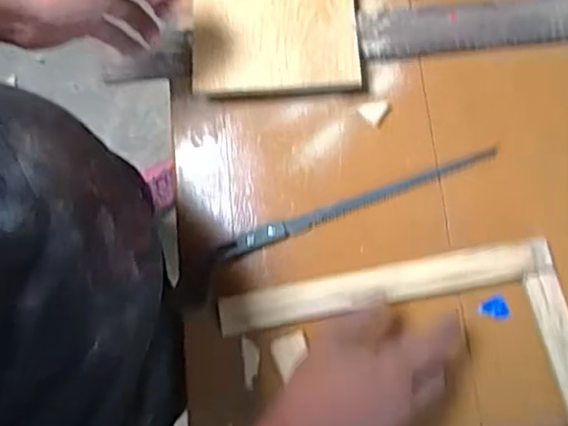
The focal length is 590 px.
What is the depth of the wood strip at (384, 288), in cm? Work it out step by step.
Edges: (219, 317), (550, 254)
Real span ≈ 30.0 cm
Apparent span = √((550 − 219)² + (317 − 254)²) = 337 px
Depth = focal length × real span ÷ apparent span = 590 × 30.0 ÷ 337 = 52.5 cm
